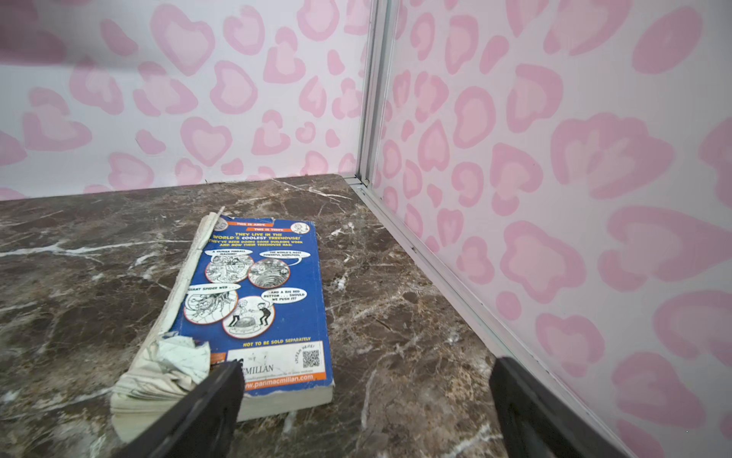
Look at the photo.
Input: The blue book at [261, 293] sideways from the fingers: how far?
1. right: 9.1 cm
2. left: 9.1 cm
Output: 2
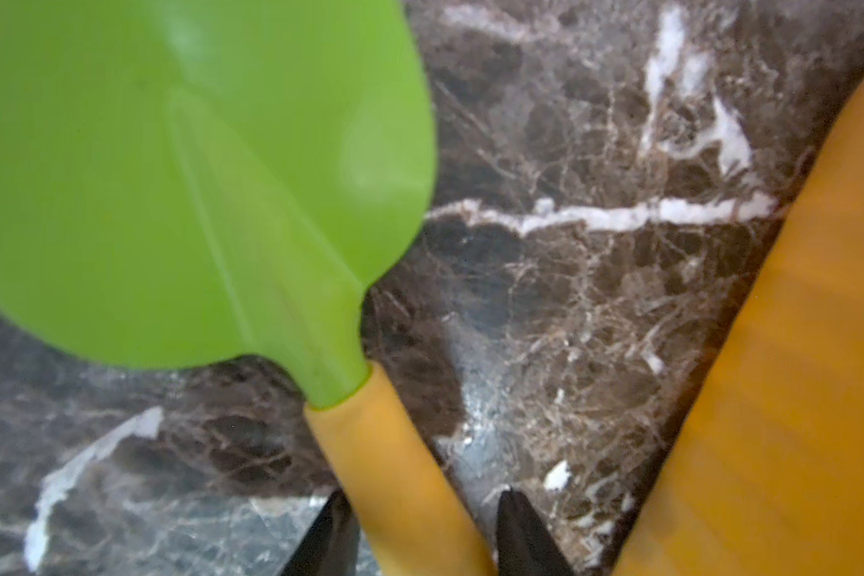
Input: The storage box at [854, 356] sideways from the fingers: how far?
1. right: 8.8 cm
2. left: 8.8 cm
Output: 1
